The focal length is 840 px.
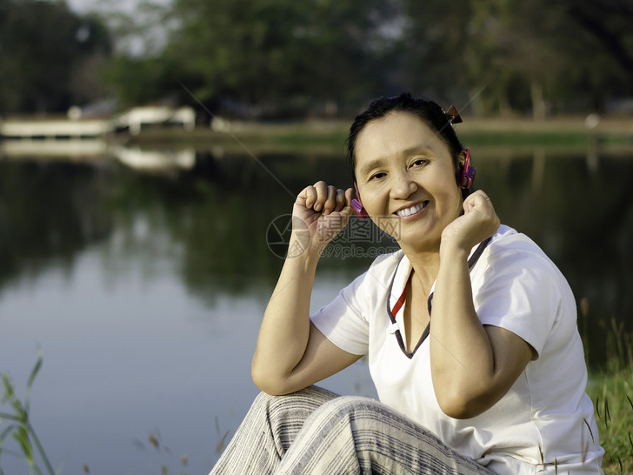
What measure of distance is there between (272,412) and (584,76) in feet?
141

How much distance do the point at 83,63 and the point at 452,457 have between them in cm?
6189

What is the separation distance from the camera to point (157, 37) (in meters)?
43.8

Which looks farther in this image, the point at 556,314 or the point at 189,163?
the point at 189,163

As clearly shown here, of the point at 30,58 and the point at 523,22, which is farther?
the point at 30,58

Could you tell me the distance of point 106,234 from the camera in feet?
44.0

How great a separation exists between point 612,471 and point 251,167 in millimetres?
23815

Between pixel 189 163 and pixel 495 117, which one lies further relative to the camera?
pixel 495 117

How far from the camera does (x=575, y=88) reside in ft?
143

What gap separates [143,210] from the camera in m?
16.2

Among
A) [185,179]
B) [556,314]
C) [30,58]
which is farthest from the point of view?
[30,58]

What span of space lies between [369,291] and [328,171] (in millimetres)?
1604

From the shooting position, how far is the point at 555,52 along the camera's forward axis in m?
38.6

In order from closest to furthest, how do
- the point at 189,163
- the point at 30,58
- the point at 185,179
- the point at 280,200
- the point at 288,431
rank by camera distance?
the point at 288,431
the point at 280,200
the point at 185,179
the point at 189,163
the point at 30,58

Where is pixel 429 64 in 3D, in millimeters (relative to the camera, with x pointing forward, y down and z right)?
(37211, -7698, 5061)

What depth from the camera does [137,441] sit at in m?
4.35

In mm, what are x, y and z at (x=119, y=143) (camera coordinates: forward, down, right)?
(43389, -4822, -10155)

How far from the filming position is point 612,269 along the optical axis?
9.31m

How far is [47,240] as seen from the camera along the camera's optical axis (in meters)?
12.9

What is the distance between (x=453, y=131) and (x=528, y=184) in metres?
16.5

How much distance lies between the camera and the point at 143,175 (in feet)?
77.7

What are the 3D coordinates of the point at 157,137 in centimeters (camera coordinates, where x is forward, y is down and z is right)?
(4265, -510, -805)

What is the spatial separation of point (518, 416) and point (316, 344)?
670 millimetres
